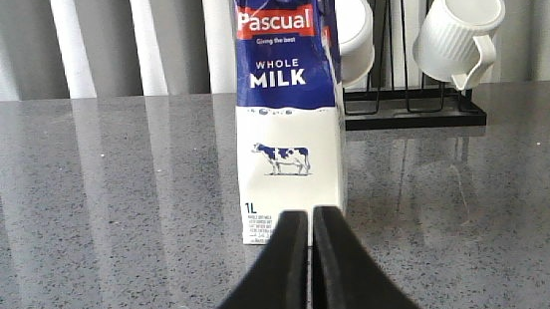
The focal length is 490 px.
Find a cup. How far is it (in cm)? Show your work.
Pixel: (454, 51)
Edge pixels: (426, 15), (495, 48)
Apparent span = sqrt((495 - 426)^2 + (48 - 15)^2) = 76 px
Physical span: about 8.3 cm
Depth = focal length * physical span / apparent span = 490 * 8.3 / 76 = 53.5 cm
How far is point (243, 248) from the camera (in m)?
0.360
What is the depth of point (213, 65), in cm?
76.0
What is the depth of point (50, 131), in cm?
63.1
